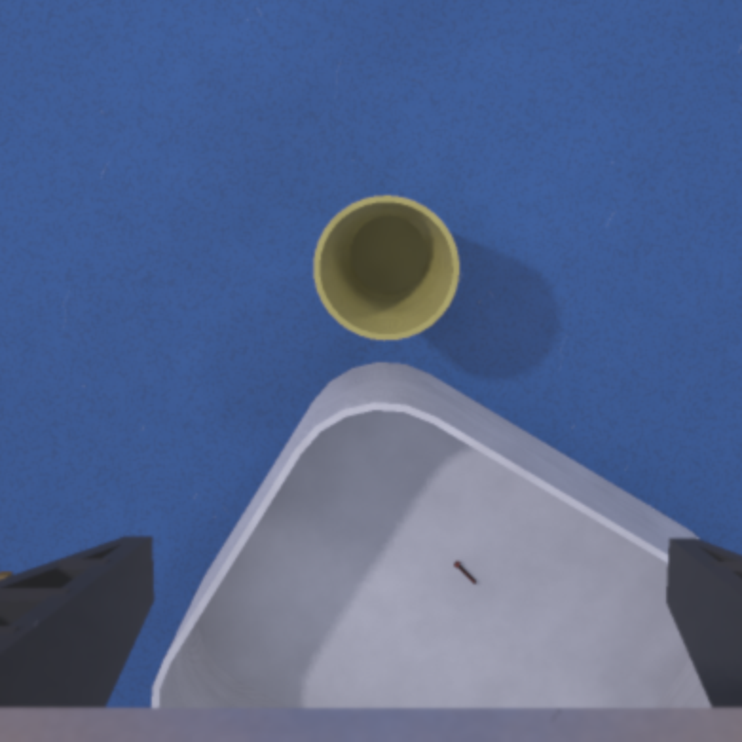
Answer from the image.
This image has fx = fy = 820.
the cup horizontal side vs hand ... Left.
the bin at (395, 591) horizontal side vs hand ... Left.
the surface at (706, 331) horizontal side vs hand ... Right.
